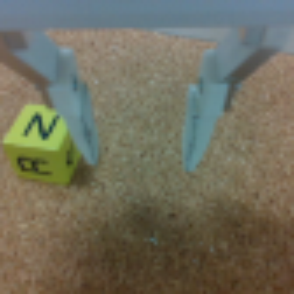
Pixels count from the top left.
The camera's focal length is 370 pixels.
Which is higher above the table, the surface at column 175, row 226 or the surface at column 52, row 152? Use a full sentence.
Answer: Of the surface at column 175, row 226 and the surface at column 52, row 152, the surface at column 52, row 152 is higher.
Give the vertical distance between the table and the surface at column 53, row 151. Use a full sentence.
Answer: The surface at column 53, row 151 is 31 millimeters above the table.
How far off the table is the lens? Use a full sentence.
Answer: The lens's height over the table is 191 millimeters.
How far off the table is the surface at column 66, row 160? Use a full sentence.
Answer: Measured up from the table, the surface at column 66, row 160 is at 18 millimeters.
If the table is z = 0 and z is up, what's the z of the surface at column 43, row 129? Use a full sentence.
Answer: Measured up from the table, the surface at column 43, row 129 is at 33 millimeters.
